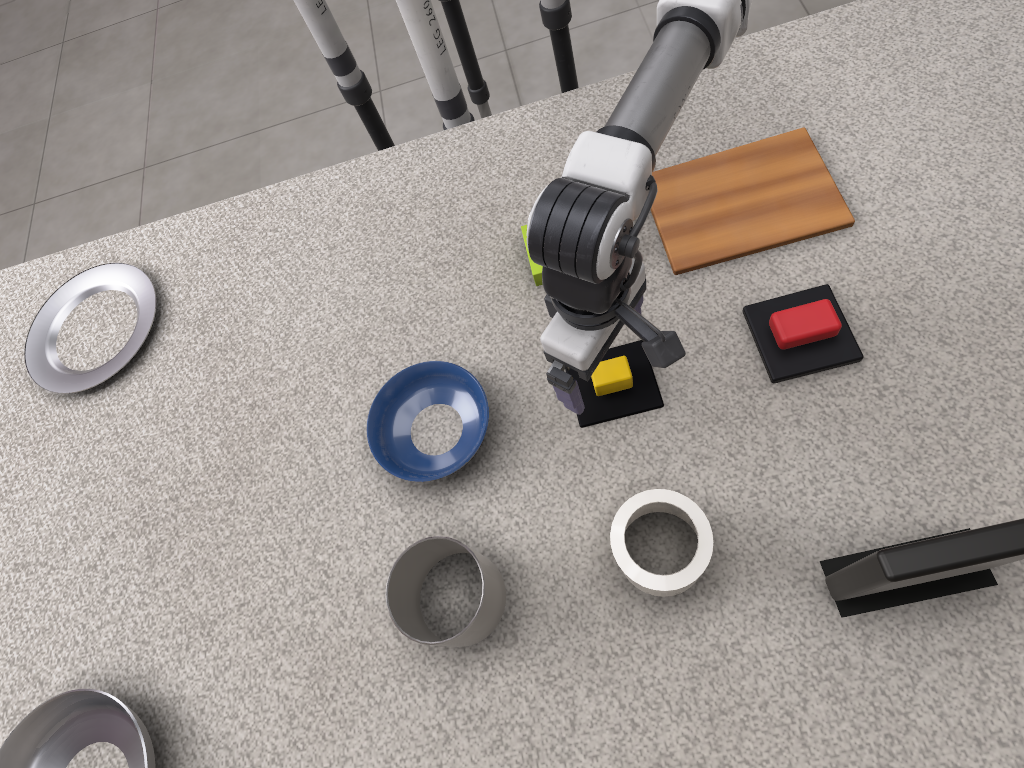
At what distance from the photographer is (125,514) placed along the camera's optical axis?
2.697 ft

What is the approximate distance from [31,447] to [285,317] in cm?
40.4

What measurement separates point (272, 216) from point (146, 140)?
178.7cm

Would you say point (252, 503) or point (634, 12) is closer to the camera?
point (252, 503)

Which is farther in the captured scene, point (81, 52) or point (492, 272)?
point (81, 52)

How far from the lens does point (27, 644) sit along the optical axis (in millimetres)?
778

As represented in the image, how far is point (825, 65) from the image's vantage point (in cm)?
87.1

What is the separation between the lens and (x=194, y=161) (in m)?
2.232

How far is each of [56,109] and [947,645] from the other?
323.2 cm

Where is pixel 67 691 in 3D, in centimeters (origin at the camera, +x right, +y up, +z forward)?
(-48.9, -33.8, 69.9)

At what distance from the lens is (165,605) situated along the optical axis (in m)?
0.761

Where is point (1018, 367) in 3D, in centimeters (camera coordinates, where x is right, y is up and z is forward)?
(53.1, 1.7, 66.6)

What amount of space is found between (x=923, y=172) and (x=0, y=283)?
1375 mm

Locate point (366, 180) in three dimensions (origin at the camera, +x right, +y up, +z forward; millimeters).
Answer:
(-221, 309, 966)

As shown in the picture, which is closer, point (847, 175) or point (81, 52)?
point (847, 175)

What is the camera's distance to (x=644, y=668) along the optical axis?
62.8cm

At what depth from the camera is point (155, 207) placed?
7.155ft

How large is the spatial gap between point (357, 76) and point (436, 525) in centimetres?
90.7

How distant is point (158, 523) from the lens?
807 mm

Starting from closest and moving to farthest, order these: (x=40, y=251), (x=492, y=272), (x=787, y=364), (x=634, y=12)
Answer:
(x=787, y=364)
(x=492, y=272)
(x=634, y=12)
(x=40, y=251)

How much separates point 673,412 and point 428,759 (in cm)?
44.4

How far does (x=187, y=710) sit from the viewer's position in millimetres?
706

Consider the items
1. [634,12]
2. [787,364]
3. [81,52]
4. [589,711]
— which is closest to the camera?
[589,711]
